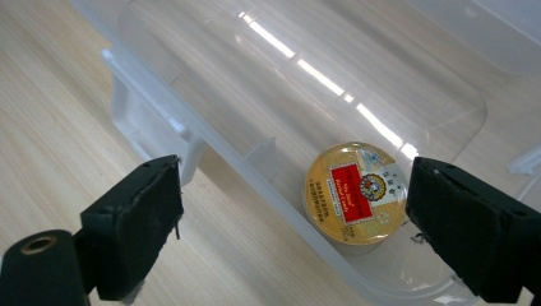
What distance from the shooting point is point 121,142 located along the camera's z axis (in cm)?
23.2

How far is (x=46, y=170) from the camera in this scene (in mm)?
230

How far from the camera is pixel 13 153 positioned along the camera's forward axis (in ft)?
0.771

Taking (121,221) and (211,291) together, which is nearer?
(121,221)

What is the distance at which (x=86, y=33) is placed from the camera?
0.257m

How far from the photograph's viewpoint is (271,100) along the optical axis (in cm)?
23.3

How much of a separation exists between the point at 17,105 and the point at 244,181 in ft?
0.710

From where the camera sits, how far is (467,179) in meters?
0.076

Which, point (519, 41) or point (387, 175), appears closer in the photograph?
point (387, 175)

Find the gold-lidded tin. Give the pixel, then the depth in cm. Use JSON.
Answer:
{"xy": [355, 193], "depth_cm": 18.5}

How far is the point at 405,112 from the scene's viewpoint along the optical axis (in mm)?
225

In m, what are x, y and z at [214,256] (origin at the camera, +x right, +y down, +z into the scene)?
(-0.041, 0.079, 0.208)

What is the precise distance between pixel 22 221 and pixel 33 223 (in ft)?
0.033

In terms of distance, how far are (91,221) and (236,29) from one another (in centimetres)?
22.6

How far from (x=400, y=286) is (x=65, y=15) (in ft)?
1.223

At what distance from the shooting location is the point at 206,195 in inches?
8.60

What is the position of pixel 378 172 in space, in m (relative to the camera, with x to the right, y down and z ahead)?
(0.073, 0.014, 0.187)

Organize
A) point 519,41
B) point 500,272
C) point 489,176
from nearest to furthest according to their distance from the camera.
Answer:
point 500,272 < point 489,176 < point 519,41
